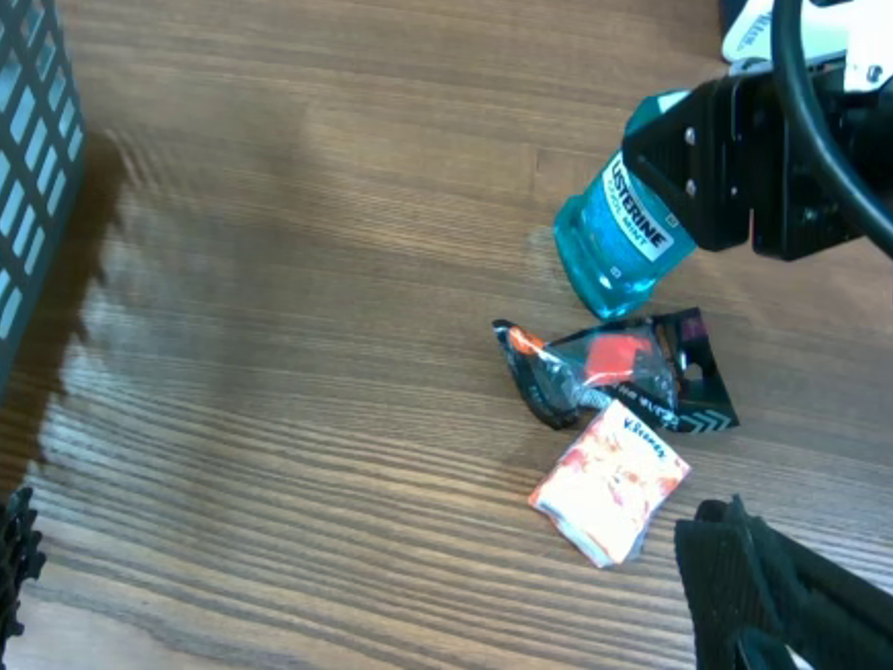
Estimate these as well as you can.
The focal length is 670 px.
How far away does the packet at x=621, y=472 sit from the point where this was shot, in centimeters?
About 34.7 cm
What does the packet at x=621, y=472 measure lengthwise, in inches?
About 2.9 in
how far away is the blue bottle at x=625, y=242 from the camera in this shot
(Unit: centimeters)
About 36.0 cm
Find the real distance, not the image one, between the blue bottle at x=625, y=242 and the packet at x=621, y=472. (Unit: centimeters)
About 12.2 cm
